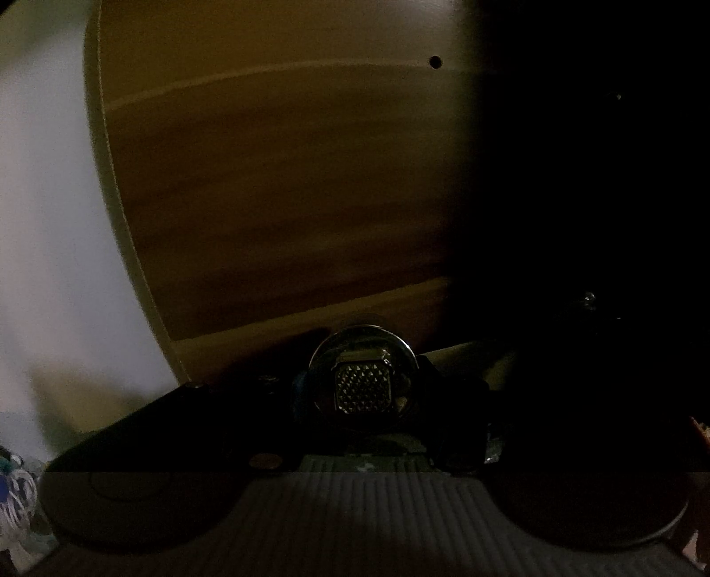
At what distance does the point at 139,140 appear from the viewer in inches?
4.05

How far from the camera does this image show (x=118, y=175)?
0.106 metres

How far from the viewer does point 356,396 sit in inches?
4.70

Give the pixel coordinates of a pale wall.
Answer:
(45, 222)

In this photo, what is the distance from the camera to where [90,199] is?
0.103 metres

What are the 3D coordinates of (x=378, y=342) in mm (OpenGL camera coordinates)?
(5, -21, -125)

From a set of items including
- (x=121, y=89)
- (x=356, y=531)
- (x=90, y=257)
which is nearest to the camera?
(x=356, y=531)

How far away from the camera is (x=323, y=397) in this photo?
0.122 metres

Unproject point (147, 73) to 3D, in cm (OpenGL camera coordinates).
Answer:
(-9.0, 8.8, -9.0)

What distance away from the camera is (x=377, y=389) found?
0.390ft

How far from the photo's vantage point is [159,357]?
0.149 meters

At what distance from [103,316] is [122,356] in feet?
0.087

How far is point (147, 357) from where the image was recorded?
146 mm

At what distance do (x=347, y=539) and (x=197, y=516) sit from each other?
1.02 inches

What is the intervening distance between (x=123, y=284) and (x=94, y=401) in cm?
9.0

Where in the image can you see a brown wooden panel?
(266, 178)

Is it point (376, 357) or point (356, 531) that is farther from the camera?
point (376, 357)

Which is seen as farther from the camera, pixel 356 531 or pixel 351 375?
pixel 351 375
